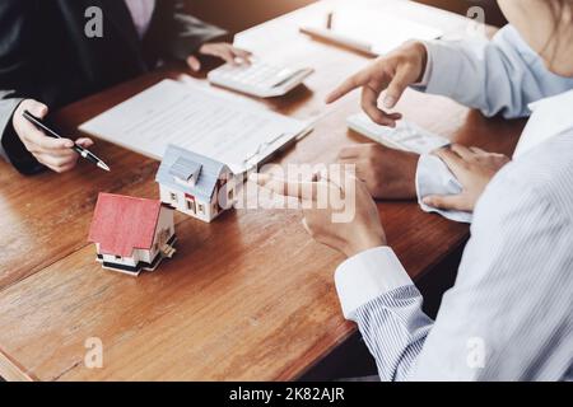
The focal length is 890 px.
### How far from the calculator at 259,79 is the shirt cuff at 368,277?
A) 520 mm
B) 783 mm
A)

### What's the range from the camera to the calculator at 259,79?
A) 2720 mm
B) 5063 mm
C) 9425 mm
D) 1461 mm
D)

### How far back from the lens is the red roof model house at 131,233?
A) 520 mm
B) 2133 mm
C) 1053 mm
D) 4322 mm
C)

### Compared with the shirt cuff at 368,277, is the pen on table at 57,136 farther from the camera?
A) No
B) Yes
B)

